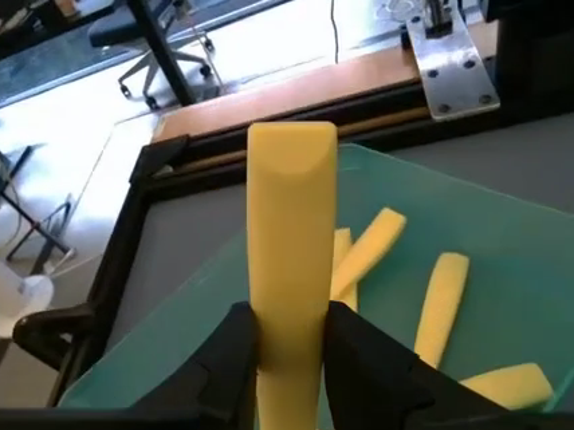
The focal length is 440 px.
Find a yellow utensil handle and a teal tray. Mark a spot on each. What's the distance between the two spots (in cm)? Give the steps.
Yellow utensil handle: pixel (291, 228), depth ~ 8.9 cm
Teal tray: pixel (565, 255), depth ~ 20.9 cm
Difference across the image ~ 14.6 cm
Depth difference = 20.9 - 8.9 = 12.0 cm
Total distance = sqrt(difference across the image**2 + depth difference**2) = sqrt(14.6**2 + 12.0**2) = 18.9 cm
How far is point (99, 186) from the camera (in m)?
2.178
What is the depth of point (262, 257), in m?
0.093
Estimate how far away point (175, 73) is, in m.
1.999
